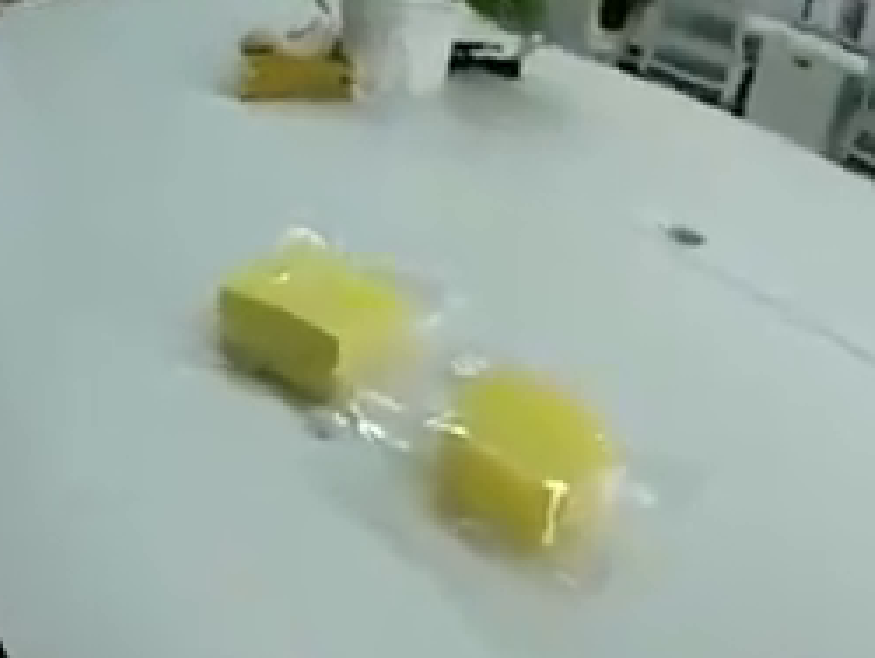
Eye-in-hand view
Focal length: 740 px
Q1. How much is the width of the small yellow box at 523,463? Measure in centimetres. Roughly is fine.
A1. Approx. 8cm.

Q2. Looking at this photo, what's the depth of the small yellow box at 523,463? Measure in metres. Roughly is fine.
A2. Approx. 0.31m.

